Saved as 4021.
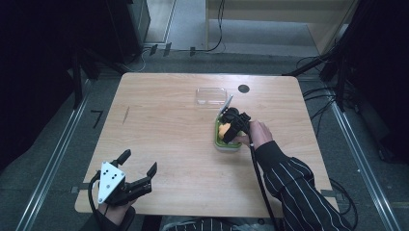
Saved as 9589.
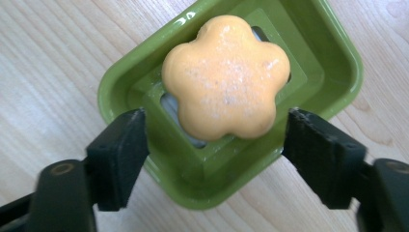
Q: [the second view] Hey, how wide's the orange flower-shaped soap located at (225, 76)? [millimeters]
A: To grasp the orange flower-shaped soap located at (225, 76), the gripper must open about 48 millimetres.
